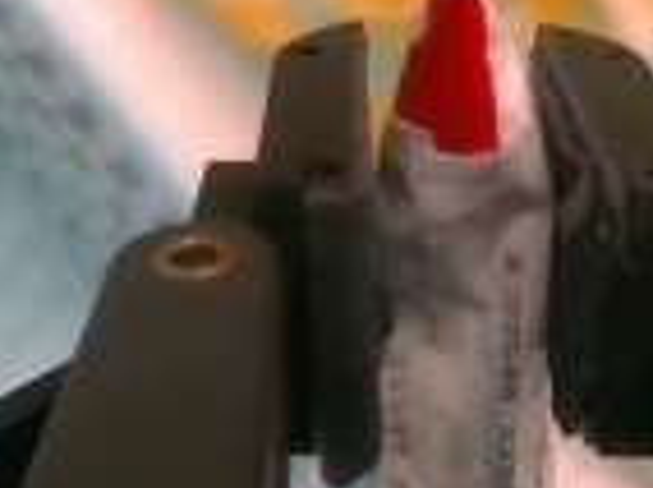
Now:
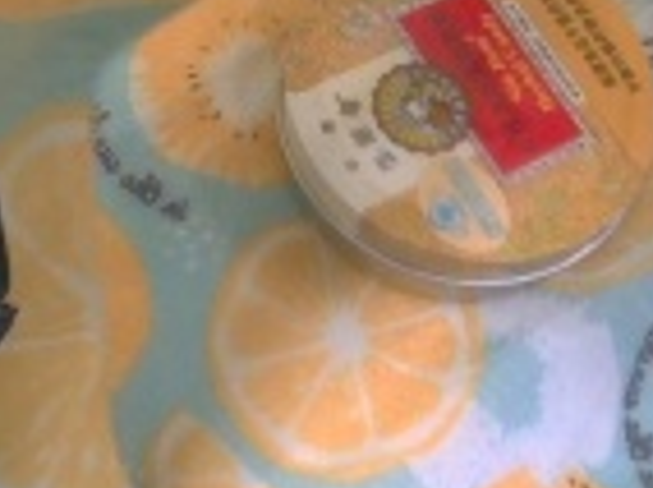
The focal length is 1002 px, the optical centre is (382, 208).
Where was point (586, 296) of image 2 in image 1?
out of view
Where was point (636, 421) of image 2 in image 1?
out of view
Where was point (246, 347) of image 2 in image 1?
hidden
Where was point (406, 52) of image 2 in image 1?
out of view
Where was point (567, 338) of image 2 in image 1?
out of view
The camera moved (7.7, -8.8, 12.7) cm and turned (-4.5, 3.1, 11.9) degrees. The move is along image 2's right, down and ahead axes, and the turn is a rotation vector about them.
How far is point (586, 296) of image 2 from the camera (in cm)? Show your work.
Same point in image 1: out of view, so can't triangulate
Depth ≈ 19.3 cm
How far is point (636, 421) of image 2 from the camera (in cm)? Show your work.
Same point in image 1: out of view, so can't triangulate
Depth ≈ 18.6 cm
